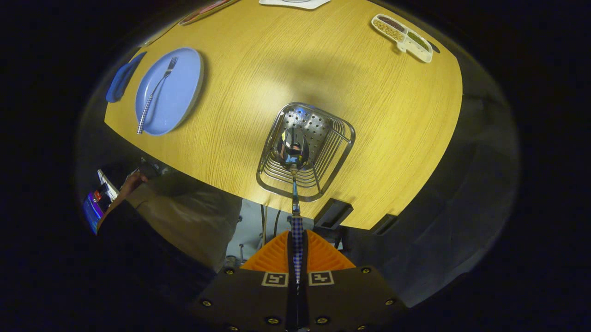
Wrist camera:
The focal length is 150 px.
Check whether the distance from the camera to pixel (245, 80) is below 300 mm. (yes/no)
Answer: Yes
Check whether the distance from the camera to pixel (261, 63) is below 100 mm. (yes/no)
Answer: No
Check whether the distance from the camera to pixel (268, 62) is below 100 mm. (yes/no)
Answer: No
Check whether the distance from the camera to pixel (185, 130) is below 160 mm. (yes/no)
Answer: No
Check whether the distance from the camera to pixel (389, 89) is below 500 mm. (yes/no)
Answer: Yes
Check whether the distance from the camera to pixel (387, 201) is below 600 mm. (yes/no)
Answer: Yes
